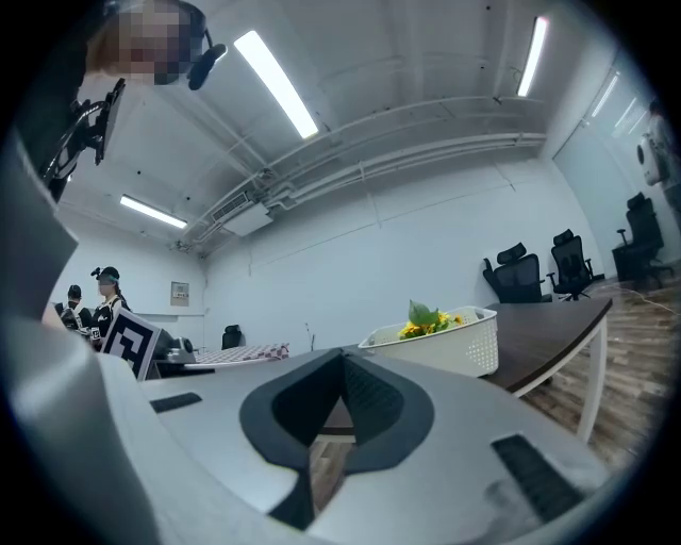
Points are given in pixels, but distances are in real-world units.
| distance point [328, 202] to point [281, 168] | 105 cm |
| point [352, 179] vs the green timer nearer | not in this picture |
| basket pixel | [458, 345] |
